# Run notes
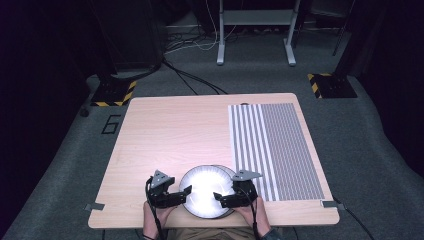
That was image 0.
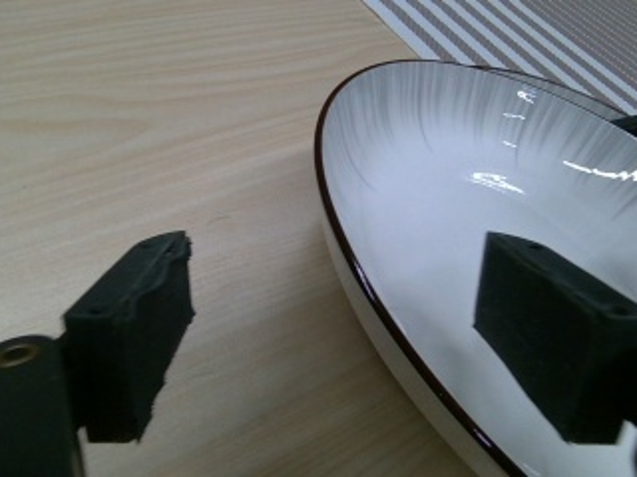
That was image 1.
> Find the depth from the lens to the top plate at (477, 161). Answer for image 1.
The top plate at (477, 161) sits about 195 mm away.
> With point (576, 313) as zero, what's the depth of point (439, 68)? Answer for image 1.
105 mm more distance.
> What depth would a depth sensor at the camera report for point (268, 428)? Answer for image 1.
Somewhere near 130 mm.
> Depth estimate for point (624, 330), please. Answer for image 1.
I'd say 67 mm.
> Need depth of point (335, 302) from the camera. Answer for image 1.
Depth: 160 mm.
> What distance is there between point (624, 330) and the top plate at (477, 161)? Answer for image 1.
That's roughly 139 mm.
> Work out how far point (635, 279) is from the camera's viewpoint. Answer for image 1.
About 181 mm from the camera.
